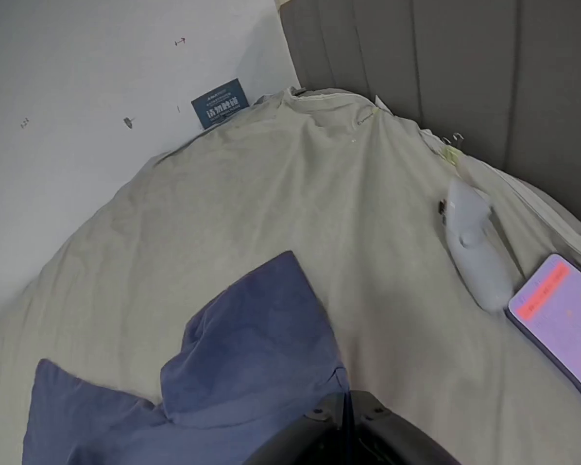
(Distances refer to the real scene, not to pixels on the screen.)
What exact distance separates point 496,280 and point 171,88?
1.03 meters

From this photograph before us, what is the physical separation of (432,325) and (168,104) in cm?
100.7

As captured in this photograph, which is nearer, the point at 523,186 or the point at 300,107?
the point at 523,186

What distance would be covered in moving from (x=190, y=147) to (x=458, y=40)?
75.2 cm

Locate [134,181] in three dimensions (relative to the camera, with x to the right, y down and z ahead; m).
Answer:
(-0.521, -0.178, 0.837)

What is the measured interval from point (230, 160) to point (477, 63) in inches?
17.86

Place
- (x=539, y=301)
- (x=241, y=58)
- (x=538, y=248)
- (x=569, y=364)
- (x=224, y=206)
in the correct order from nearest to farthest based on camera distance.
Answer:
(x=569, y=364) → (x=539, y=301) → (x=538, y=248) → (x=224, y=206) → (x=241, y=58)

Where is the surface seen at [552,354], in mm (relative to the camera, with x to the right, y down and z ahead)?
(196, 88, 127)

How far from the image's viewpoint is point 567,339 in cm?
12.4

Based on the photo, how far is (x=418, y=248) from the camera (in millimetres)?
245

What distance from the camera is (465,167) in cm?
26.2

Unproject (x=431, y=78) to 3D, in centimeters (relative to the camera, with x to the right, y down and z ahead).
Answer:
(16.9, -21.0, 29.8)

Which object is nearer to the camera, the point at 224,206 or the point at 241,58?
the point at 224,206

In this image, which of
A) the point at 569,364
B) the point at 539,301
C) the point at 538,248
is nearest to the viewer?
the point at 569,364

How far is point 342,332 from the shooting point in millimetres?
218

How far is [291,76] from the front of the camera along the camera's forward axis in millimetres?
937

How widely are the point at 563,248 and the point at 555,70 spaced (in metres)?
0.16

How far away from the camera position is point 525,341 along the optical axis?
149mm

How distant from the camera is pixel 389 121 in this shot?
1.251 feet

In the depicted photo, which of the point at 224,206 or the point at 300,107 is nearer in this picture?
the point at 224,206

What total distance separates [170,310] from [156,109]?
2.654 feet

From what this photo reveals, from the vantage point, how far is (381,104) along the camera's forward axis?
0.44 metres

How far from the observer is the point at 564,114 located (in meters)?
0.14
